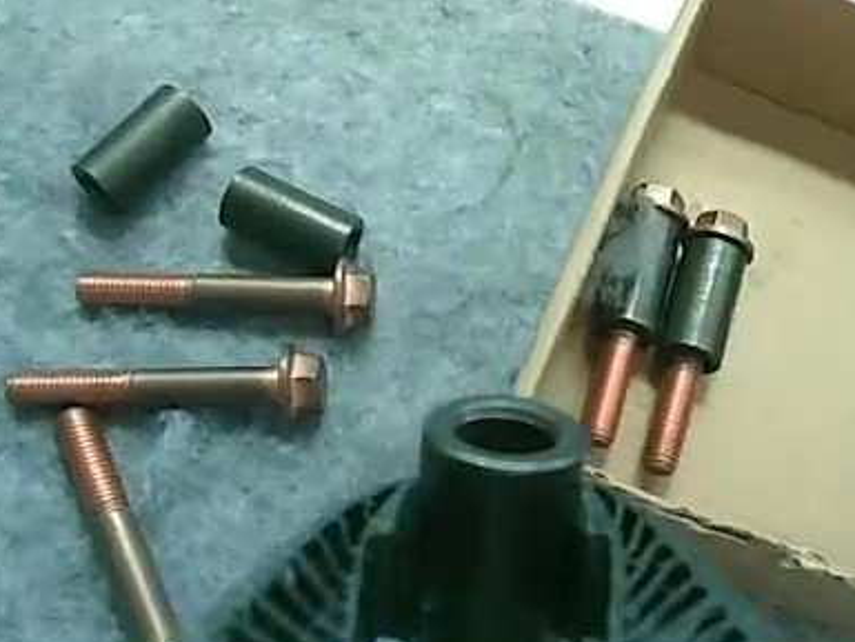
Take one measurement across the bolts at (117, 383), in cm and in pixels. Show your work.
Real size ≈ 7.5 cm
Edges: (5, 383), (325, 383)
Size in the image = 325 - 5 = 320 px
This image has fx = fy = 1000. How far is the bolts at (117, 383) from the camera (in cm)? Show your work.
Distance from the camera = focal length * real size / size in the image = 1000 * 7.5 / 320 = 23.4 cm
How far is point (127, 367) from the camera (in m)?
0.25
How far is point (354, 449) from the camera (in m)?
0.25
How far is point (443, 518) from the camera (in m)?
0.12
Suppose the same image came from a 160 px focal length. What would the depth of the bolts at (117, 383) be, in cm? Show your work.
Distance from the camera = focal length * real size / size in the image = 160 * 7.5 / 320 = 3.8 cm
